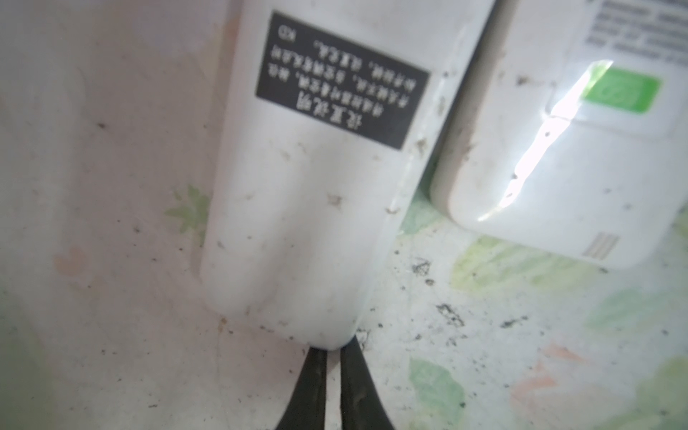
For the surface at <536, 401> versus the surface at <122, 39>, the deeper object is the surface at <536, 401>.
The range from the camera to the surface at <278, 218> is 0.067 m.
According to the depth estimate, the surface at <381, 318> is 0.093 m from the camera.
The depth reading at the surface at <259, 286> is 0.075 m.
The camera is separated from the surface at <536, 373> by 0.094 m.
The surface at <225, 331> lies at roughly 0.100 m from the camera.
